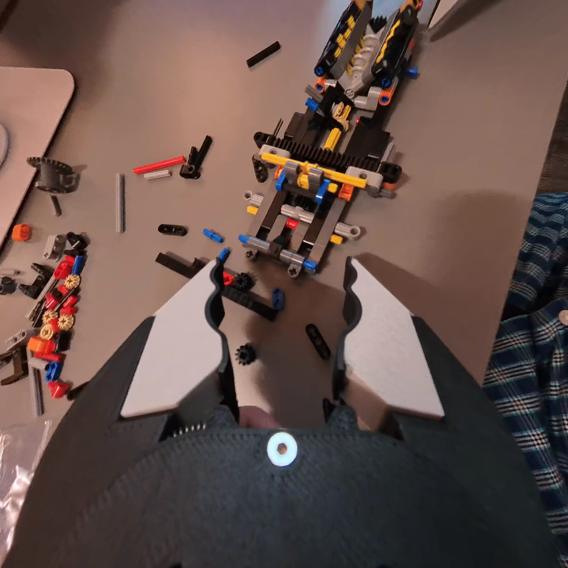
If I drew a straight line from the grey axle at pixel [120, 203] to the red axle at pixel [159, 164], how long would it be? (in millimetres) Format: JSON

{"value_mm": 47}

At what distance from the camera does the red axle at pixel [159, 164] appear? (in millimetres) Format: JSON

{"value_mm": 201}

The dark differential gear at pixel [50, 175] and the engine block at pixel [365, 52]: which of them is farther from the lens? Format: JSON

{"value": "dark differential gear"}

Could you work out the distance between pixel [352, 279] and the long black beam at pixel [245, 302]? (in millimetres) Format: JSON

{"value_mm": 75}

